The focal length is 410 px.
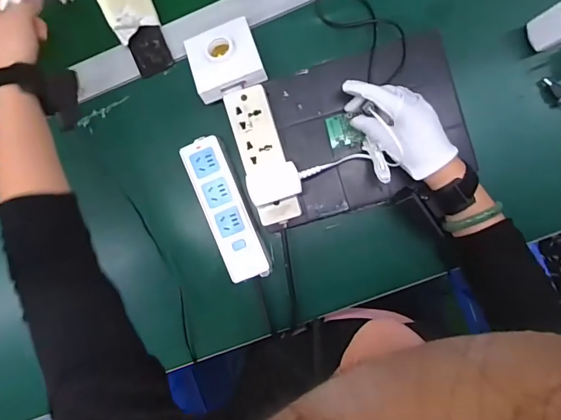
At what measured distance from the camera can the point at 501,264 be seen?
49.1 centimetres

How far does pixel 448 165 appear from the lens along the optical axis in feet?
1.510

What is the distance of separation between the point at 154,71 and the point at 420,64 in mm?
350

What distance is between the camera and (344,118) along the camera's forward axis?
20.32 inches

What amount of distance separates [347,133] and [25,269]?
385 mm

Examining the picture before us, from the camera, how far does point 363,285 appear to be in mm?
575

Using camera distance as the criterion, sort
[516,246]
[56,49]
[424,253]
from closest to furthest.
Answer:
[516,246] → [424,253] → [56,49]

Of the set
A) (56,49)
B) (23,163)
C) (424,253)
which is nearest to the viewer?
(23,163)

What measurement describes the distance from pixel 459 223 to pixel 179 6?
0.466m

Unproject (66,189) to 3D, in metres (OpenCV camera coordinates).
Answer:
(-0.231, -0.022, 0.441)

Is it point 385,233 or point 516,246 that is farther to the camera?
point 385,233

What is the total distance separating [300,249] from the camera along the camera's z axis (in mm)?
583

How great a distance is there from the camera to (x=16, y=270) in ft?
1.257

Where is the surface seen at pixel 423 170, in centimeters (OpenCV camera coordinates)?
(16.1, -4.5, 45.9)

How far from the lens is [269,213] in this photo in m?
0.499

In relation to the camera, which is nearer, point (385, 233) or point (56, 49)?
point (385, 233)

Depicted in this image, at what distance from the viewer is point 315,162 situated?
53.4 cm

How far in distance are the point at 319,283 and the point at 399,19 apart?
0.366 metres

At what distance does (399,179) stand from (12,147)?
42.8cm

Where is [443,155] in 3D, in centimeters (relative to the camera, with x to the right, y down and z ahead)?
(18.4, -6.2, 46.1)

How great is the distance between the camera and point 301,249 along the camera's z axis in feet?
1.913

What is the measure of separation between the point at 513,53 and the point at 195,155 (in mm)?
432
